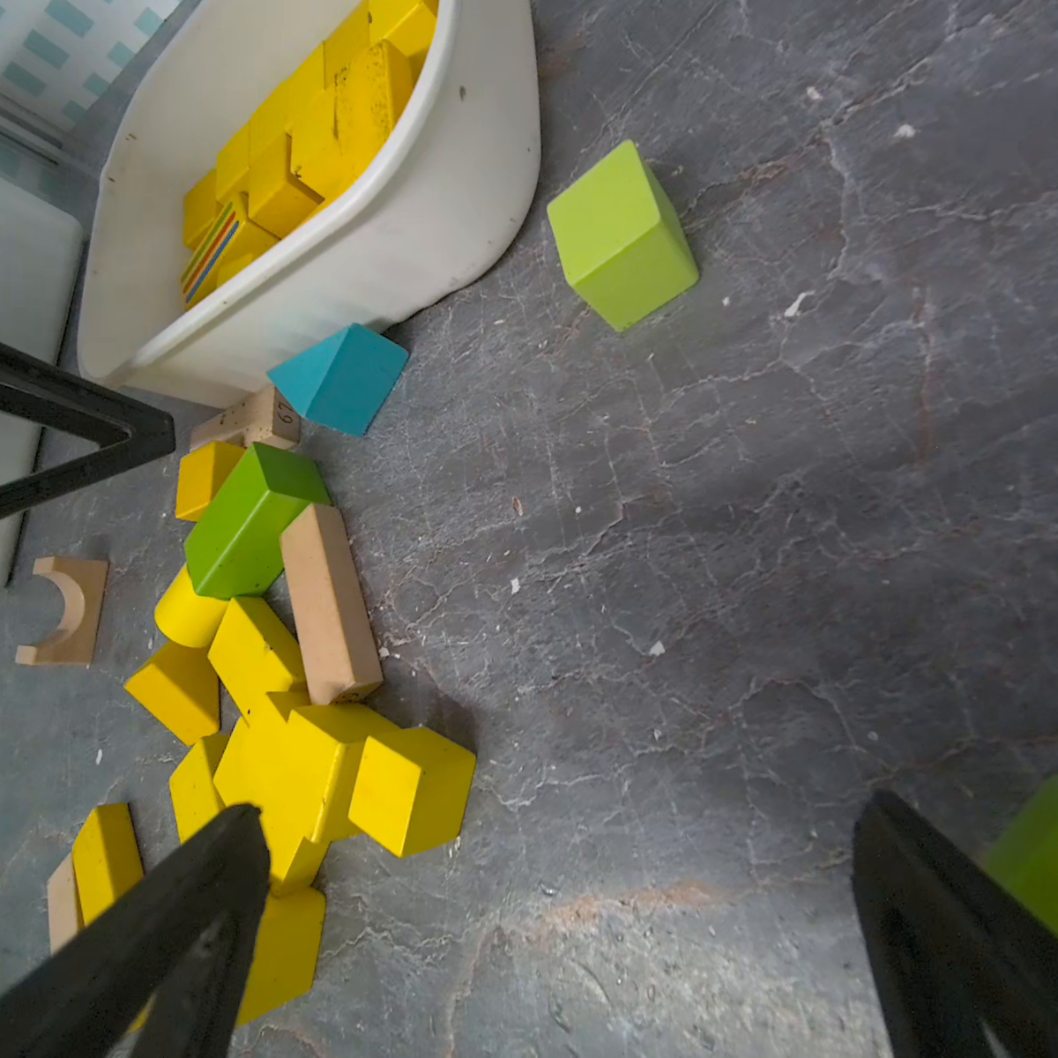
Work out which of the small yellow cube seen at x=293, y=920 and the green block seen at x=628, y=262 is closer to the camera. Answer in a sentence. For the small yellow cube seen at x=293, y=920 versus the green block seen at x=628, y=262, closer to the camera is the green block.
